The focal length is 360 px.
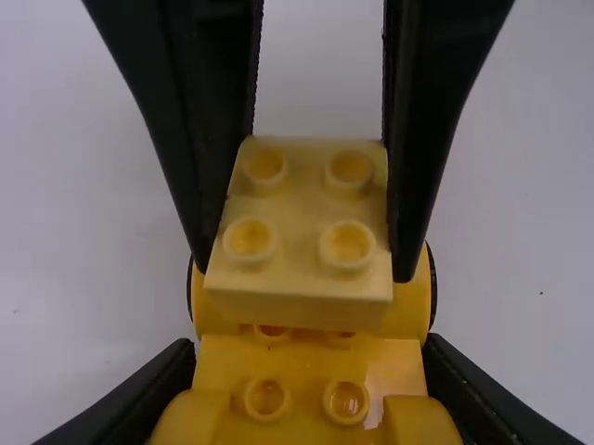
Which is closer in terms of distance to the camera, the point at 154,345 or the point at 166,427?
the point at 166,427

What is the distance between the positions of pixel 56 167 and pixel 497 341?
0.562ft

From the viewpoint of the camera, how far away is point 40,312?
11.0cm

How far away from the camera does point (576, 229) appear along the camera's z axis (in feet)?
0.409

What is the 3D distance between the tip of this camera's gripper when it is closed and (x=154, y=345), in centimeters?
4.5

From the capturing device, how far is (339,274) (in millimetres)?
65

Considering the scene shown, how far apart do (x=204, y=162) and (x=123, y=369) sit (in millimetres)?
71

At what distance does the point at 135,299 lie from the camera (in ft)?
0.367

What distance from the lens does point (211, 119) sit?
0.063 meters

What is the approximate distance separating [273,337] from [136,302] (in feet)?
0.183

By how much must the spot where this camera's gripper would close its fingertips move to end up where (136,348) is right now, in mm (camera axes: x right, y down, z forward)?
(-49, 1, 9)

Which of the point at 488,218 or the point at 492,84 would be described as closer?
the point at 488,218

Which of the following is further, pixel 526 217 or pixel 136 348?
pixel 526 217

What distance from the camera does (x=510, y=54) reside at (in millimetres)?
188

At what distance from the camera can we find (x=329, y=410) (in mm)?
70

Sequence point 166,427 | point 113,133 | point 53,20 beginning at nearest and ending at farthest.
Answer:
point 166,427
point 113,133
point 53,20

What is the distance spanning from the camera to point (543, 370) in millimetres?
98

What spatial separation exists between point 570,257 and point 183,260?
128 mm

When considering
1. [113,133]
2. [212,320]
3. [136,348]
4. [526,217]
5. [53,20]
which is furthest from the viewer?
[53,20]

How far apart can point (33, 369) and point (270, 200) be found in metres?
0.087

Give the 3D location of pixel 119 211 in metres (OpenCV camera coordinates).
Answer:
(-0.068, -0.005, 0.132)

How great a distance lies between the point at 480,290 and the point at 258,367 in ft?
0.244

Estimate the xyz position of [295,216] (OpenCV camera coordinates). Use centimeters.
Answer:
(-0.2, -0.2, 7.1)

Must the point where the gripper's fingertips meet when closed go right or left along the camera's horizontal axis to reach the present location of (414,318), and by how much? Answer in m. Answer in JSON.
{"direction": "right", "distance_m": 0.024}

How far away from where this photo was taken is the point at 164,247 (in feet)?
0.403

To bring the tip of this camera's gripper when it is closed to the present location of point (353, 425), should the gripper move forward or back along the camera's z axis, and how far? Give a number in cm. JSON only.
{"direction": "back", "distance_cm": 2.5}

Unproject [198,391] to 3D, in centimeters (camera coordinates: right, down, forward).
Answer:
(-2.2, 3.4, 7.3)
